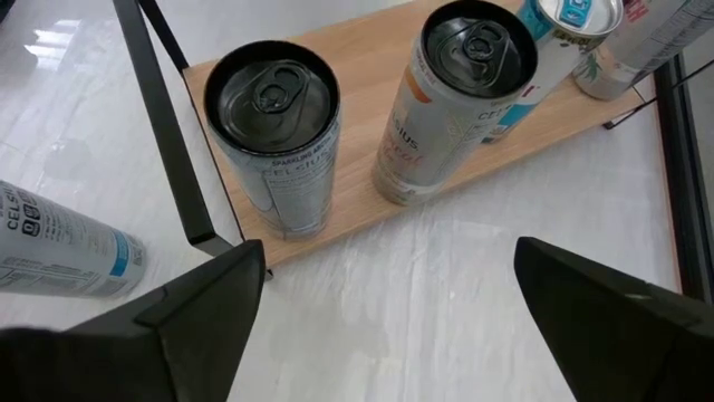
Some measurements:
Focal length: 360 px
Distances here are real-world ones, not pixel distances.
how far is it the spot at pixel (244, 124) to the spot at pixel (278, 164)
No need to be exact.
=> 2 centimetres
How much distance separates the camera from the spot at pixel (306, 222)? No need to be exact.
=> 24 centimetres
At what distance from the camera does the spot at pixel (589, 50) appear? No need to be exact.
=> 21 centimetres
